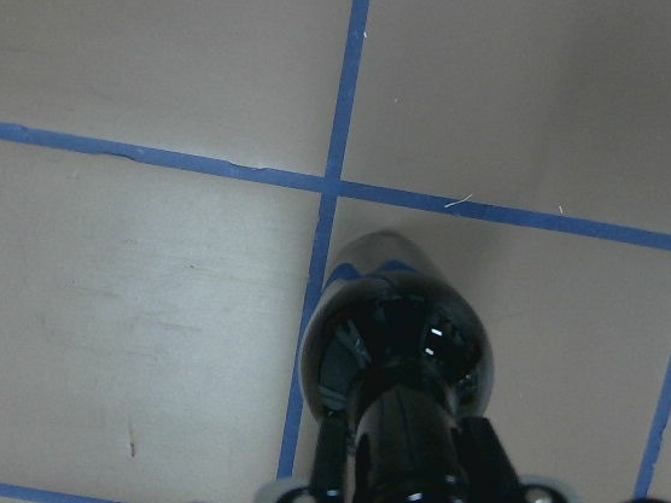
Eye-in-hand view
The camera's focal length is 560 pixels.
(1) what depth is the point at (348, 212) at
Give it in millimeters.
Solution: About 350 millimeters from the camera.
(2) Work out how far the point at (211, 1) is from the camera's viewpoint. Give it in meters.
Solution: Somewhere near 0.33 meters.
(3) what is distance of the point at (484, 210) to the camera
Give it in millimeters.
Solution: 346 millimeters, roughly.
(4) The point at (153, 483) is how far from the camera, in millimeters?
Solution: 386 millimeters from the camera.
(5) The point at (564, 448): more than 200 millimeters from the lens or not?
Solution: Yes.
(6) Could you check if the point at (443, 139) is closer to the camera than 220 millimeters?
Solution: No.
